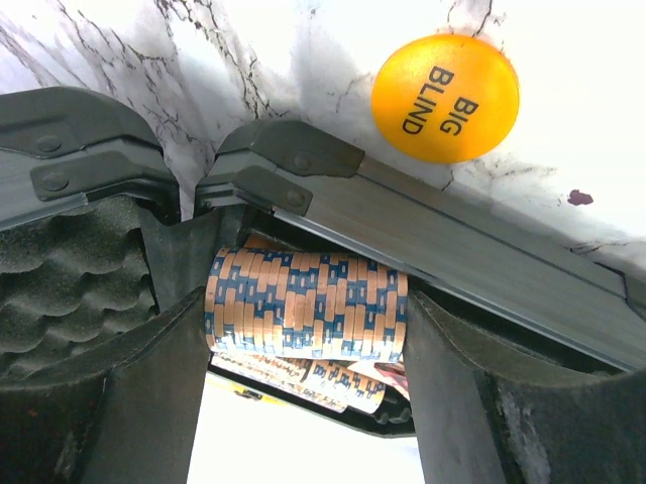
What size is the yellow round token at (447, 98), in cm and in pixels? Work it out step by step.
True span ≈ 4.8 cm
Opposite edges: (371, 98), (519, 98)
Apparent span = 519 - 371 = 148 px
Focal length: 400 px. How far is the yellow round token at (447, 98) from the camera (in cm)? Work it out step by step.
Depth = focal length * true span / apparent span = 400 * 4.8 / 148 = 13.0 cm
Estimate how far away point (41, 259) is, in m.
0.143
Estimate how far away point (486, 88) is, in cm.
12.4
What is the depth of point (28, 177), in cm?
10.7
